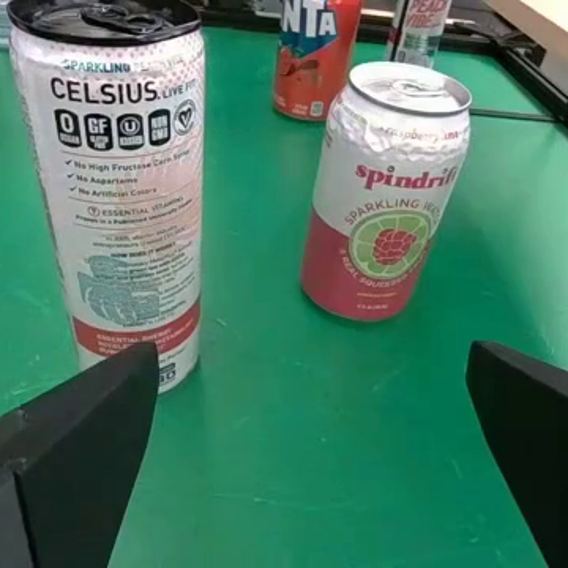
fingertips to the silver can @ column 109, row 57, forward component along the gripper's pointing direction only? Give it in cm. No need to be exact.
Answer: The silver can @ column 109, row 57: 5 centimeters.
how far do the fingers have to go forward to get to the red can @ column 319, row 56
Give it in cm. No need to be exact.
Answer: That'd be 38 centimeters.
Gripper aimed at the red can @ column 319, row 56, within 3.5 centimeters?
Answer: No.
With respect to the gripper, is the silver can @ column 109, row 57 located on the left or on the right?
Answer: Confirmed: left.
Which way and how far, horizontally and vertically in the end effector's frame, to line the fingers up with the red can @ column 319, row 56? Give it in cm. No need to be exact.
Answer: Aligning the claw with the red can @ column 319, row 56 in gripper coordinates takes 3 centimeters to the right and 8 centimeters up.
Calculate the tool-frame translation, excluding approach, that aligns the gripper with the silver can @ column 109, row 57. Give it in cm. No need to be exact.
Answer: Move 5 centimeters to the left and 6 centimeters up.
